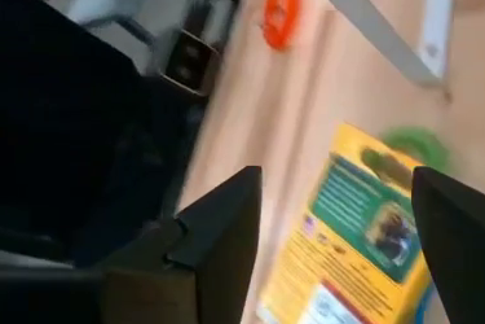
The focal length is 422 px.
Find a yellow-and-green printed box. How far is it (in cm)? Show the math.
Location: (352, 245)
Endpoints: (296, 223), (428, 286)
Size in the image = √((428 - 296)² + (286 - 223)²) = 146 px
True size ≈ 6.9 cm
Distance from the camera = focal length × true size / size in the image = 422 × 6.9 / 146 = 19.9 cm
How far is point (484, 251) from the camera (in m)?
0.072
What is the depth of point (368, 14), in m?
0.171
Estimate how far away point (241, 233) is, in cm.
8.4
